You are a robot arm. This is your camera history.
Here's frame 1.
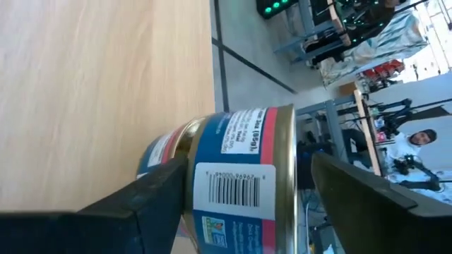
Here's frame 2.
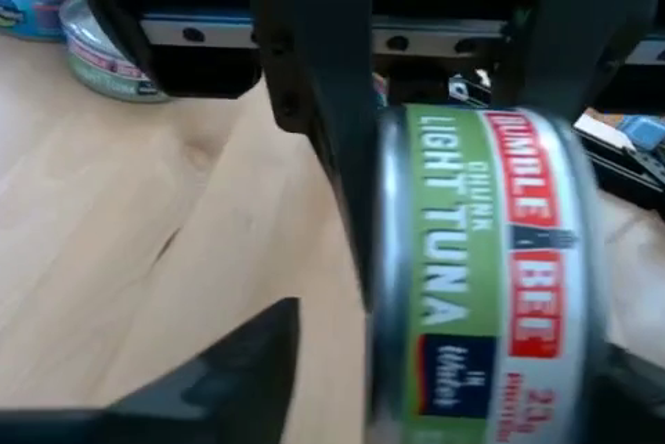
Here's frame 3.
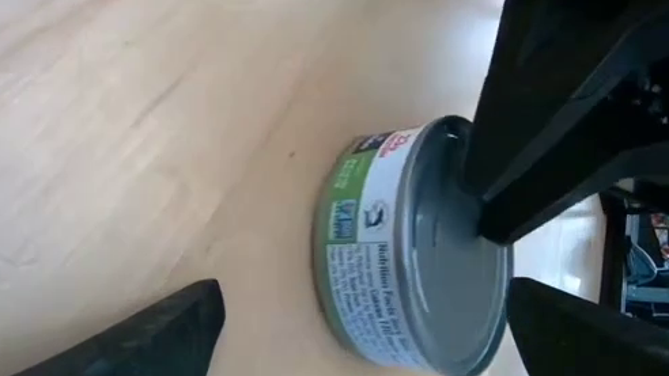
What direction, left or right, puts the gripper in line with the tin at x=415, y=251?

Right

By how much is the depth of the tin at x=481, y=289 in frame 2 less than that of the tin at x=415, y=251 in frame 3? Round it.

5 centimeters

